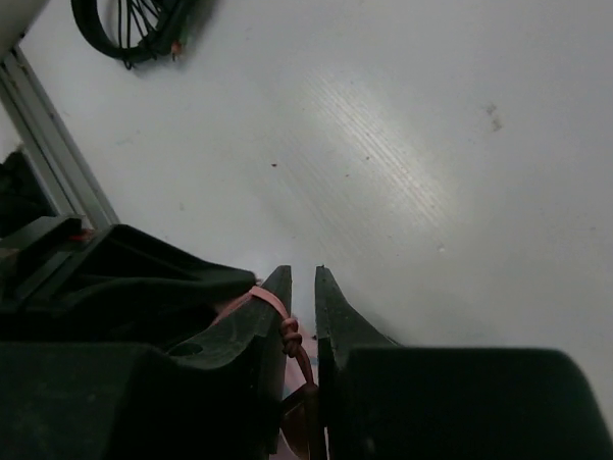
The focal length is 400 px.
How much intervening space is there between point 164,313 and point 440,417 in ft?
0.551

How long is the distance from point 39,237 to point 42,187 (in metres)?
0.464

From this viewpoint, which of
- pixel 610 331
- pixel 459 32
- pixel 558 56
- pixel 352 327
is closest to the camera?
pixel 352 327

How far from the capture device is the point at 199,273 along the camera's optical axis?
0.670 ft

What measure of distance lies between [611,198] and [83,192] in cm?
59.5

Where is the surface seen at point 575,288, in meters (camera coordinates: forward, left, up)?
(0.311, -0.215, -0.047)

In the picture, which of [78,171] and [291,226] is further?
[78,171]

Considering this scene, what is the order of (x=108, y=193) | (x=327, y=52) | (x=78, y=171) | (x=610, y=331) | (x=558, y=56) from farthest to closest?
(x=78, y=171)
(x=108, y=193)
(x=327, y=52)
(x=558, y=56)
(x=610, y=331)

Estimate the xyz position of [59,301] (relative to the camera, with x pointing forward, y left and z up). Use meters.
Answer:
(0.132, 0.081, -0.023)

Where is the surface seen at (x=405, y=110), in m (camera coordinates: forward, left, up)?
(0.370, -0.093, 0.112)

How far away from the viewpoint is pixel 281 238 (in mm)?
415

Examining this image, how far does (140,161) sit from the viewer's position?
494mm

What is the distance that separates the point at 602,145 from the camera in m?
0.307

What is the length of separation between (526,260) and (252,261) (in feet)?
0.855

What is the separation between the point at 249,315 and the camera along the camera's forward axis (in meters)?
0.096

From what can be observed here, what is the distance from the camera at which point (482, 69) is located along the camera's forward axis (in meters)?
0.344

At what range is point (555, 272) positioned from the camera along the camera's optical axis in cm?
31.7

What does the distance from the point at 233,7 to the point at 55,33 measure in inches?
11.62

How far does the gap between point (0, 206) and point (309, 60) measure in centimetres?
42.4

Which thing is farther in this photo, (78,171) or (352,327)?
(78,171)

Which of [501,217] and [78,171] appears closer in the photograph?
[501,217]

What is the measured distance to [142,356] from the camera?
0.034 meters

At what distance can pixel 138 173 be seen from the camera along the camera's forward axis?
1.624 feet
